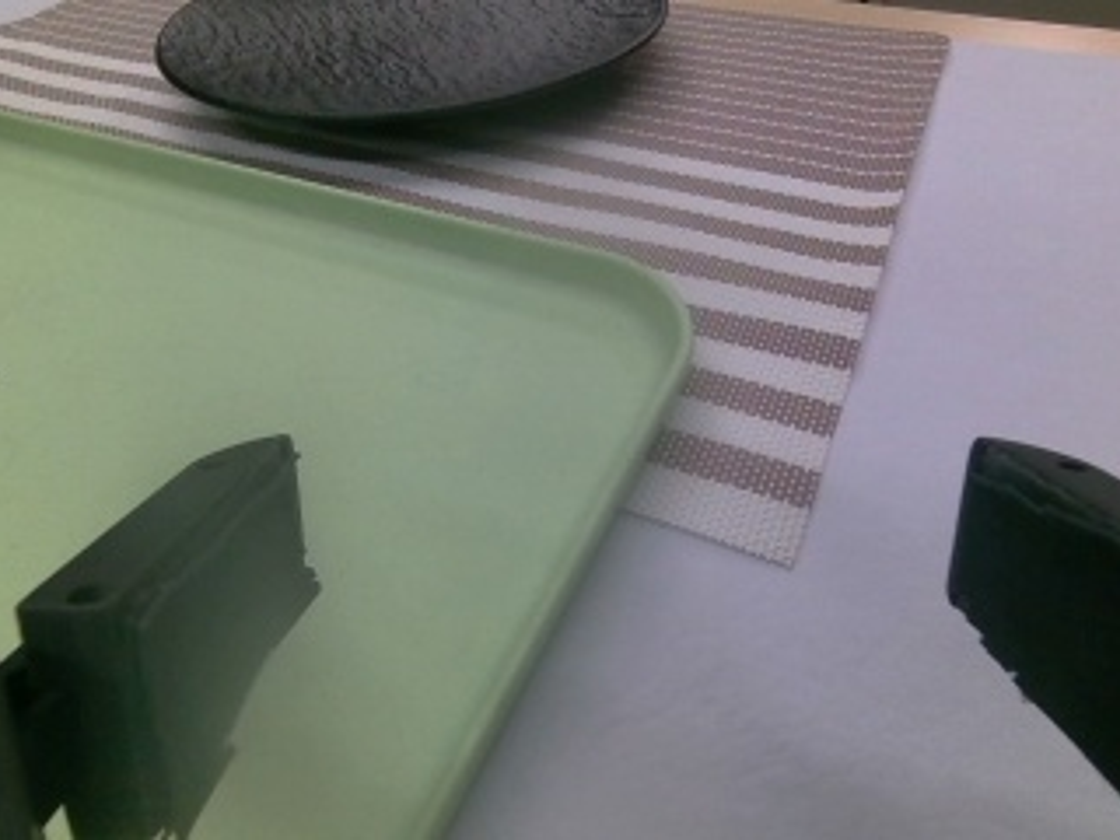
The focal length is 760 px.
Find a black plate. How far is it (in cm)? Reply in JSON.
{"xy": [281, 61], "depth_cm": 31.0}
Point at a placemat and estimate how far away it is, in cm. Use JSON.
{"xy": [719, 162], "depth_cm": 25.6}
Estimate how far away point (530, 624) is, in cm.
14.0
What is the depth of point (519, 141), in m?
0.272
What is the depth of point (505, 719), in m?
0.128
